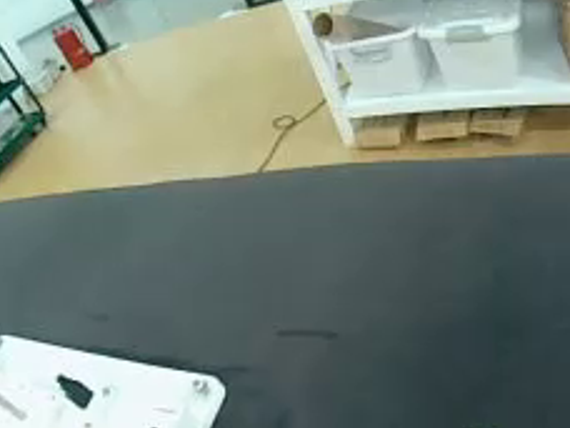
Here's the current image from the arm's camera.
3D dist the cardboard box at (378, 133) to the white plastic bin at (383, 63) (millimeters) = 246
